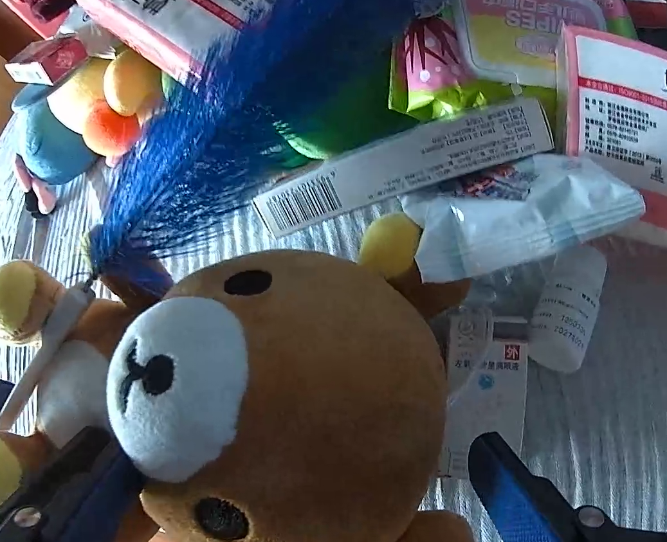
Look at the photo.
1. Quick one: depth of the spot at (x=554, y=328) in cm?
13.1
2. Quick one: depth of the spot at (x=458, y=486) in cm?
14.1
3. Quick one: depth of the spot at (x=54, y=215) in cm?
31.2
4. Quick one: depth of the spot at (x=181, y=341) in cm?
8.0
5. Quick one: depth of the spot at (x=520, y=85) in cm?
16.7
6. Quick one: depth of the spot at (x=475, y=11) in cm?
15.8
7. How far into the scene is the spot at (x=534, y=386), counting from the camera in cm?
14.8
